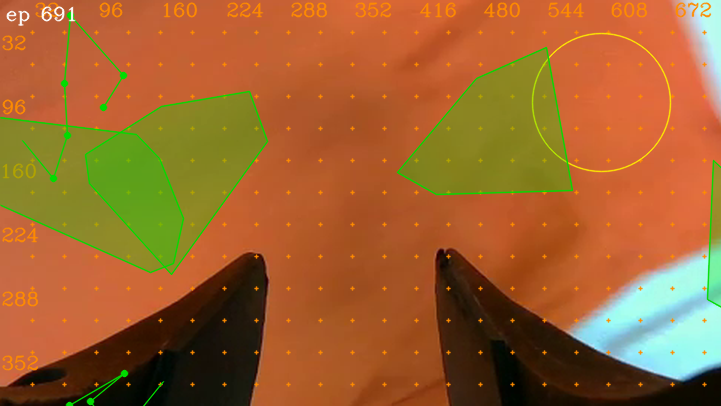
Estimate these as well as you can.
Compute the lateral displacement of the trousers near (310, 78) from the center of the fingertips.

My estimate is 1.5 cm left.

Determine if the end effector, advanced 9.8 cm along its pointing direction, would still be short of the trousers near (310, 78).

No.

